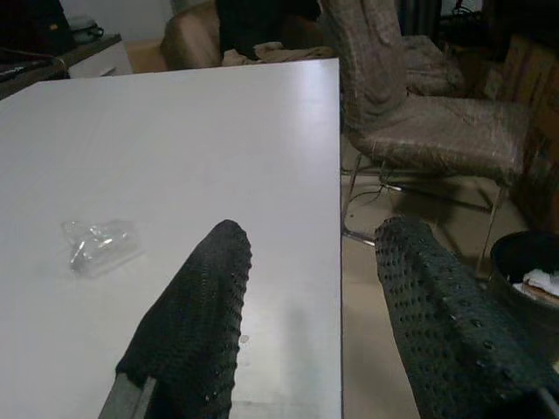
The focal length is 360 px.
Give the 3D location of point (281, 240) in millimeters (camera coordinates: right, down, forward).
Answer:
(-2, 27, 300)

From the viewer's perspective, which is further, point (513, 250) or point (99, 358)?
point (513, 250)

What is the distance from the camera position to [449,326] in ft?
0.20

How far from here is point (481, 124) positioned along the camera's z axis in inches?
38.72

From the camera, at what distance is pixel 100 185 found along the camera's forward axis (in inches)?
15.91

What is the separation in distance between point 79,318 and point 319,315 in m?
0.17

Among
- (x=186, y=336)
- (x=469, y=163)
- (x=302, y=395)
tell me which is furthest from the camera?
(x=469, y=163)

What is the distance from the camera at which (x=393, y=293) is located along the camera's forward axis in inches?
3.48

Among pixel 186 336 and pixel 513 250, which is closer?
pixel 186 336

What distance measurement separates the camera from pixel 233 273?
0.08 m

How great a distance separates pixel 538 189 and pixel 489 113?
0.34 meters

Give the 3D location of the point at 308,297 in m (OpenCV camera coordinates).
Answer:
(0.017, 0.062, 0.249)

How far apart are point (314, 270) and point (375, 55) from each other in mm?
934

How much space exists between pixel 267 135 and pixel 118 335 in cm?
29.6

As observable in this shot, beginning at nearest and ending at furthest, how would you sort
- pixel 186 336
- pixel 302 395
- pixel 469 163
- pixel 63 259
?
pixel 186 336, pixel 302 395, pixel 63 259, pixel 469 163

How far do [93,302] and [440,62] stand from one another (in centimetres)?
152.8

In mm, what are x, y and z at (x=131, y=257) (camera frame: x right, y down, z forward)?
(-127, 42, 297)

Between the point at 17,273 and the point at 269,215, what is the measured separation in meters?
0.22

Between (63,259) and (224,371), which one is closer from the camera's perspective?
(224,371)

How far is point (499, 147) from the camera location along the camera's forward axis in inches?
34.92

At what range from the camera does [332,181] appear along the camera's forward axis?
363 millimetres

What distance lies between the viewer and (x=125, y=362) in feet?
0.20

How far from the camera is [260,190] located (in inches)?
14.20
